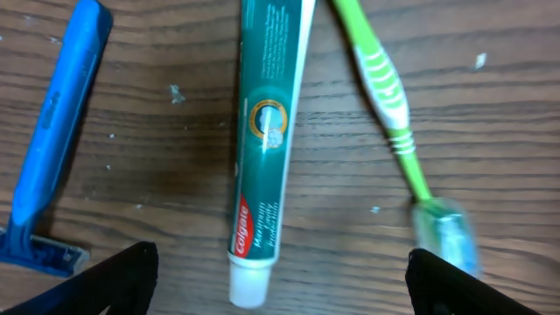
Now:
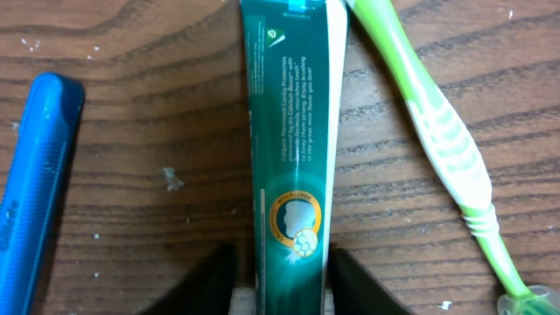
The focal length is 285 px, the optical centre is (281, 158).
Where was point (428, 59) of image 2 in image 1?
[375, 22]
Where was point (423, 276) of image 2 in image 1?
[360, 186]
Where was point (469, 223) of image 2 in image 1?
[394, 144]
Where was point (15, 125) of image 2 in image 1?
[53, 40]
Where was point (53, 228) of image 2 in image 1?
[78, 125]
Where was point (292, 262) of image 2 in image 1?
[264, 150]
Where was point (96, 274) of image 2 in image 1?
[108, 166]
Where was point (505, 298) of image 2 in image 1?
[416, 204]
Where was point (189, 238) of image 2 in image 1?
[185, 142]
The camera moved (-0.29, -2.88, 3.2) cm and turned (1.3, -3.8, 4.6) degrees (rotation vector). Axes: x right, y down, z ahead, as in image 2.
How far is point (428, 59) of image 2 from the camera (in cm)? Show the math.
Same point in image 1: (375, 22)
Lens distortion: small
Corrected for the turn = (375, 22) rotated by (-1.3, 3.8, -4.6) degrees = (384, 19)
Shift in x = 384 - 428 = -44 px
Pixels from centre = 384 - 281 = 103 px
Depth = (focal length * move right - pixels from centre * move ahead) / shift = (285 * (-0.29) - 103 * 3.2) / (-44) = (-82.65 - 329.6) / (-44) = -412.25 / (-44) = 9.4 cm
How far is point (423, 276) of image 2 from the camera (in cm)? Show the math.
Same point in image 1: (360, 186)
Lens distortion: small
Corrected for the turn = (360, 186) rotated by (-1.3, 3.8, -4.6) degrees = (383, 186)
Shift in y = 186 - 276 = -90 px
Pixels from centre = 186 - 158 = 28 px
Depth = (focal length * move down - pixels from centre * move ahead) / shift = (285 * (-2.88) - 28 * 3.2) / (-90) = (-820.8 - 89.6) / (-90) = -910.4 / (-90) = 10.1 cm
